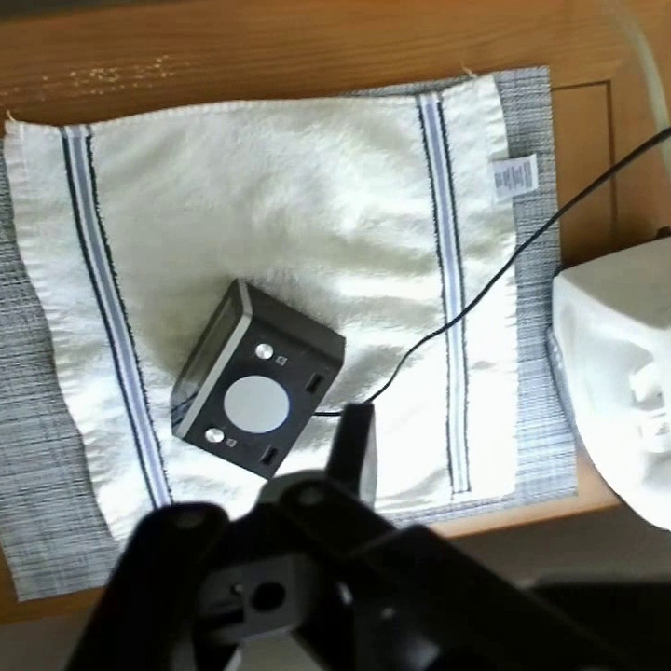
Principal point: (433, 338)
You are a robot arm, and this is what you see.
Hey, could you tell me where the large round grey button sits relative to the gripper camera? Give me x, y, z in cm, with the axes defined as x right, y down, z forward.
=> (-11.1, 3.8, 42.0)
